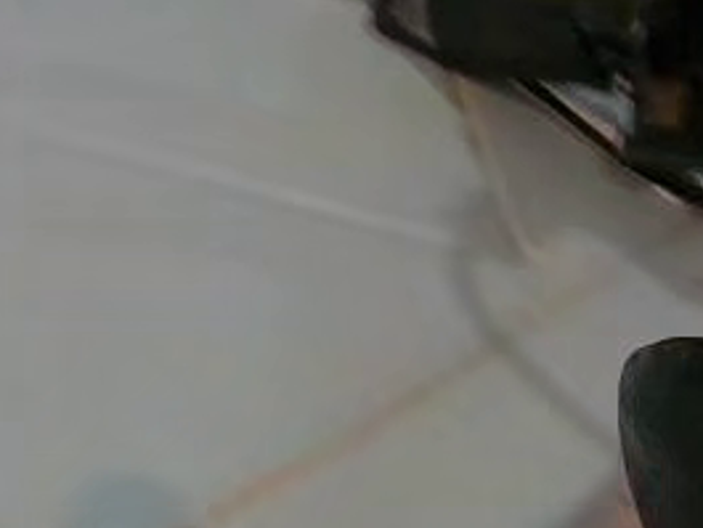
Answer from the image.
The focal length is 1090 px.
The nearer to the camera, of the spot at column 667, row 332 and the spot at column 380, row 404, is the spot at column 380, row 404.
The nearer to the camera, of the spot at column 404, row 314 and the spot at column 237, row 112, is the spot at column 404, row 314.
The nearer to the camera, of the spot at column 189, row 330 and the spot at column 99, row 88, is the spot at column 189, row 330.
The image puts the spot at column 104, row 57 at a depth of 241 mm.
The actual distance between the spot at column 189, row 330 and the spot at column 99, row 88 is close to 74 mm.
